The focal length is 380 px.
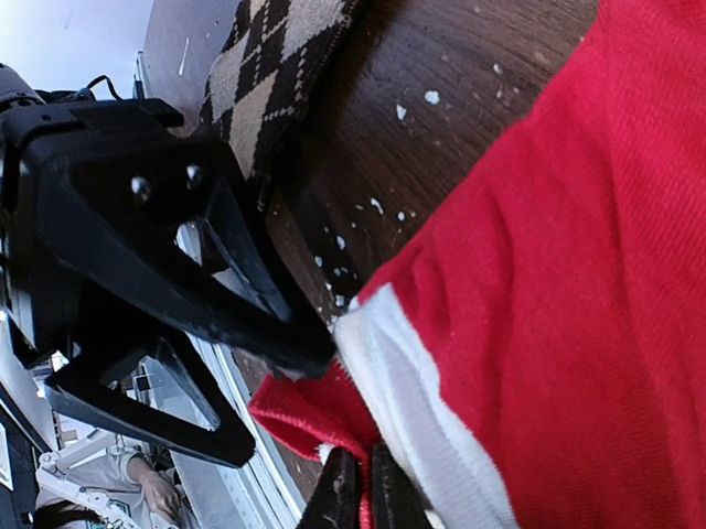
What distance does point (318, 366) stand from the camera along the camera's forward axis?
91mm

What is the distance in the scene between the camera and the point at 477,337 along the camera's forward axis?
64 mm

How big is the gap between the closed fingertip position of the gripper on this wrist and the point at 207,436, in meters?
0.058

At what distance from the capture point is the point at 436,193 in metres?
0.080

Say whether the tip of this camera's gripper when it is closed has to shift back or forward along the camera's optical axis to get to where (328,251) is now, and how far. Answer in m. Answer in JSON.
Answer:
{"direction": "forward", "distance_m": 0.021}

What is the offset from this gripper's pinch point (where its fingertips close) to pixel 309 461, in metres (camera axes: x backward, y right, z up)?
(-0.048, -0.022, -0.028)

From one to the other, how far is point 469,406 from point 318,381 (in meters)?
0.045

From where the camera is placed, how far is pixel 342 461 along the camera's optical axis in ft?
0.266

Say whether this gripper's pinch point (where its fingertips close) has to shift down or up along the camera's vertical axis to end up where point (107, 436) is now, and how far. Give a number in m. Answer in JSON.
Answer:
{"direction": "down", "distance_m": 0.400}

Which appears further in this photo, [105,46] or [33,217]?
[105,46]

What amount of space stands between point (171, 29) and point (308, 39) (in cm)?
31.4

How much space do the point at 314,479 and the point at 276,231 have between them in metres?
0.104

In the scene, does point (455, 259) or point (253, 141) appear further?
point (253, 141)

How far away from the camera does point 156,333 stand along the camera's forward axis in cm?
13.5

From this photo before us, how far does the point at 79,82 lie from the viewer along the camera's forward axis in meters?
0.470

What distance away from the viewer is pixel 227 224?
0.358ft

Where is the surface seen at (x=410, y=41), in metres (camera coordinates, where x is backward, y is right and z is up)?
(-0.080, 0.013, 0.054)

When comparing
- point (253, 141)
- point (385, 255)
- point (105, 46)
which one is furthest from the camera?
point (105, 46)

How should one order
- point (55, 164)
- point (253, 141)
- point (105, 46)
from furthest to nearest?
point (105, 46)
point (253, 141)
point (55, 164)

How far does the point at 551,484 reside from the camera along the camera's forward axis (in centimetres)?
5.2

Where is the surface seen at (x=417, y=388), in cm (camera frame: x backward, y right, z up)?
(-7.4, 1.2, -2.6)

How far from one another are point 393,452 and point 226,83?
153mm

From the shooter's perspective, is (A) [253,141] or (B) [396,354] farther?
(A) [253,141]

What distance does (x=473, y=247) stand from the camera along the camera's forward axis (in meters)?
0.065

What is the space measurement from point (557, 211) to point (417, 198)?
0.037 metres

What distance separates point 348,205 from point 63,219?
7.4 centimetres

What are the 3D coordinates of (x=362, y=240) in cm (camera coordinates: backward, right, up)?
(-10.1, 0.1, 0.6)
